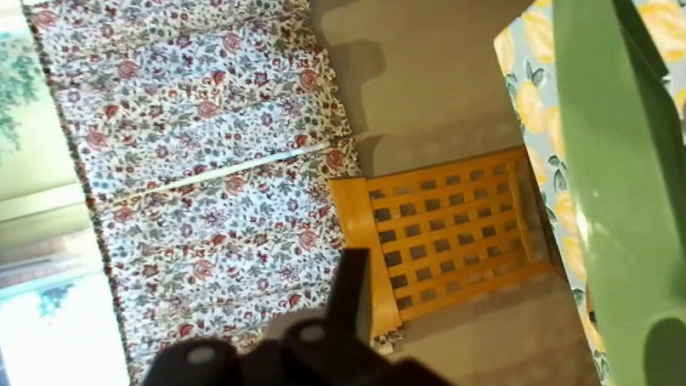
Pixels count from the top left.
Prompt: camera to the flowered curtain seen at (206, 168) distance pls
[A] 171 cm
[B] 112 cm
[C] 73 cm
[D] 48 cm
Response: A

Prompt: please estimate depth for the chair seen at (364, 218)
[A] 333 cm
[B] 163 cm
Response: B

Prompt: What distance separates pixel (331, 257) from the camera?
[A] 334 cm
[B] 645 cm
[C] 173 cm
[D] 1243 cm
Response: C

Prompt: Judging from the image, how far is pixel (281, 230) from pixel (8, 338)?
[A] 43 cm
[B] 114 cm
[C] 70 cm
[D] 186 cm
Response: C

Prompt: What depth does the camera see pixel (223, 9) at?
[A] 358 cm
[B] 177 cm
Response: B

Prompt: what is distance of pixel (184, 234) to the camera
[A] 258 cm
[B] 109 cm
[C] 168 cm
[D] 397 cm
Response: C

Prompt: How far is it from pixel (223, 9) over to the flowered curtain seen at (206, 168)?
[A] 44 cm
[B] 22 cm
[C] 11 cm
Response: A

